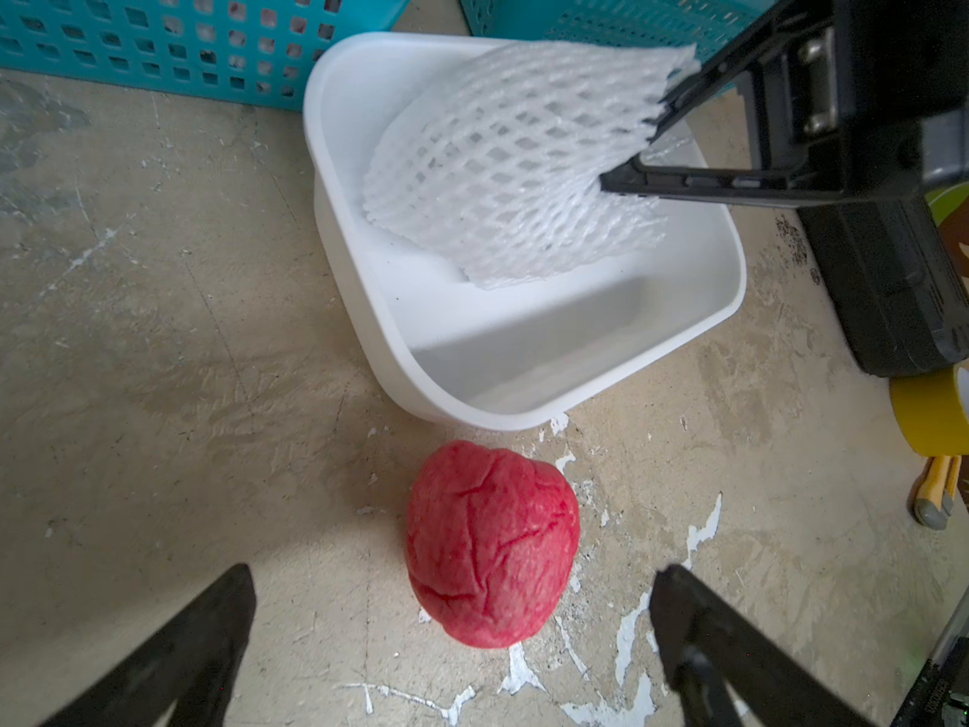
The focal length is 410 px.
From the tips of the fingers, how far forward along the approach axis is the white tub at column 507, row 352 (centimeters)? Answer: The approach-axis offset between the TCP and the white tub at column 507, row 352 is 14.8 cm.
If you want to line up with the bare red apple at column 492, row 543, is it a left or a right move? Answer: The side of the gripper that the bare red apple at column 492, row 543 is on is the right.
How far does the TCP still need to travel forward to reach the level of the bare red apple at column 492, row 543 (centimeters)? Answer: The approach depth from the fingertips to the bare red apple at column 492, row 543 is about 3.6 cm.
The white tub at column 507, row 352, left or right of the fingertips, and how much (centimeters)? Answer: To line the gripper up with the white tub at column 507, row 352, it needs to move 2.9 cm to the right.
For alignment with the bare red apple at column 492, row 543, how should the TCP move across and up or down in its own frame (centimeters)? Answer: The in-plane displacement from the gripper axis to the bare red apple at column 492, row 543 amounts to 1.2 cm to the right and 2.8 cm down.
